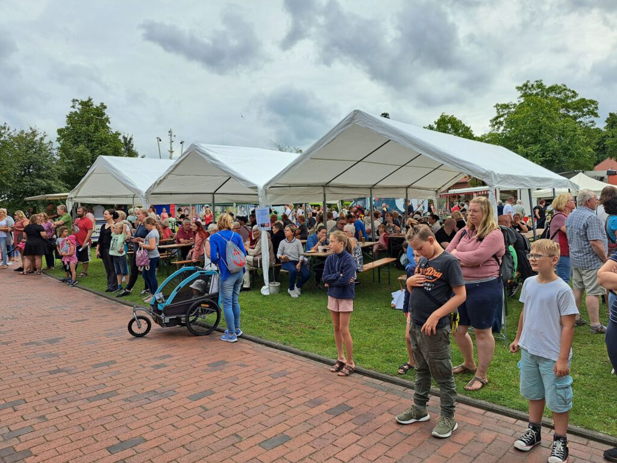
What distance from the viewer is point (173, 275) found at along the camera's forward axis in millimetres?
6391

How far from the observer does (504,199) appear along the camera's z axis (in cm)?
3247

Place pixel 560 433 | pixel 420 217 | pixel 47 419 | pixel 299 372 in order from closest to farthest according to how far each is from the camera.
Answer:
pixel 560 433 < pixel 47 419 < pixel 299 372 < pixel 420 217

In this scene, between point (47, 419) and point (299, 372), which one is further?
point (299, 372)

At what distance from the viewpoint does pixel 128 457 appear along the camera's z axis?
10.1 ft

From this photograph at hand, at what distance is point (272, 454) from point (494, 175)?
4.60 meters

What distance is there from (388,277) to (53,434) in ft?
24.1

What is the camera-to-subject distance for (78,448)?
321 cm

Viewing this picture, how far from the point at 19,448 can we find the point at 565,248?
21.4ft

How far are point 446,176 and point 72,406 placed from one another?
43.7 feet

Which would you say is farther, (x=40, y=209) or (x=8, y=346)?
(x=40, y=209)

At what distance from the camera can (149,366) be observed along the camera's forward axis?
16.4 feet

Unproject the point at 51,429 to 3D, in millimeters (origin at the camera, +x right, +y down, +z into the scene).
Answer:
(-2120, 1633, 3531)

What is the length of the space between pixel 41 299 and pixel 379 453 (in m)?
8.66

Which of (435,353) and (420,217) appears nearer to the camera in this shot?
(435,353)

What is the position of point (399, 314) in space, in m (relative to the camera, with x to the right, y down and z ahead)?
(1.46, 1.34, 6.87)

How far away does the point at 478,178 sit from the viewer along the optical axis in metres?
5.91

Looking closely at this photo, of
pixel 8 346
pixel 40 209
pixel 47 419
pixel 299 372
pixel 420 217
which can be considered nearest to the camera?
pixel 47 419

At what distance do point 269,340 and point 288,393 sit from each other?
1722 millimetres

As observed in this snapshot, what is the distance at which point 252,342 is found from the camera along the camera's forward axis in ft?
19.3

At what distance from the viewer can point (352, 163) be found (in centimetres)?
986

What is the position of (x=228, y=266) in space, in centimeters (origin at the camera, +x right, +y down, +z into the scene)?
(-108, 48, 580)

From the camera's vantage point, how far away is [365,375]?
179 inches
